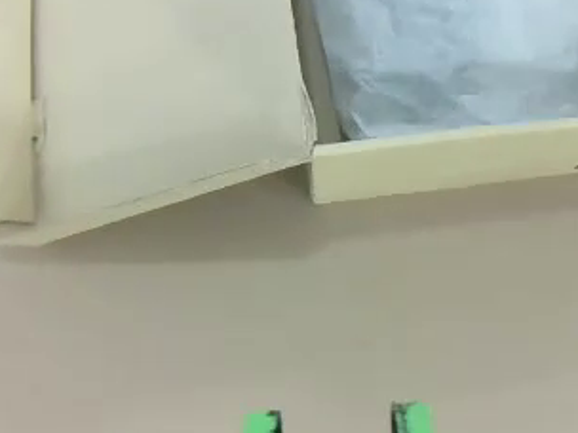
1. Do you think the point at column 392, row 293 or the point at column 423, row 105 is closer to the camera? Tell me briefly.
The point at column 423, row 105 is closest.
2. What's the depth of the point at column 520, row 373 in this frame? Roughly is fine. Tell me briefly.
It's 40 cm away.
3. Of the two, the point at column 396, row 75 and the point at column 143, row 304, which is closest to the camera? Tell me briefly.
I'd say the point at column 396, row 75.
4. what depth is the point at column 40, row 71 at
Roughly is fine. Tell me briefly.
43 cm, roughly.
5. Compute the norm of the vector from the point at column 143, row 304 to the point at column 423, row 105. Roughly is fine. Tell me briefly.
Approximately 20 cm.
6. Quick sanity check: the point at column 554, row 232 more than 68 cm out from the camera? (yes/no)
no
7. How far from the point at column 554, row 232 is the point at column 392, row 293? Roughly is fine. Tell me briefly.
Around 11 cm, point to point.
